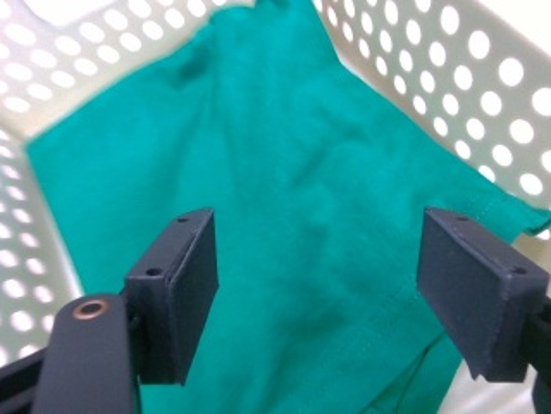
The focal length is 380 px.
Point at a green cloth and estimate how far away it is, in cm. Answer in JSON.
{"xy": [241, 130], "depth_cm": 17.7}
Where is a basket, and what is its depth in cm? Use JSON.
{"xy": [21, 59], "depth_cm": 19.8}
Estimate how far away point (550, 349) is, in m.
0.06
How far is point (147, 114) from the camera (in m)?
0.20
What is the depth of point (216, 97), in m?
0.20
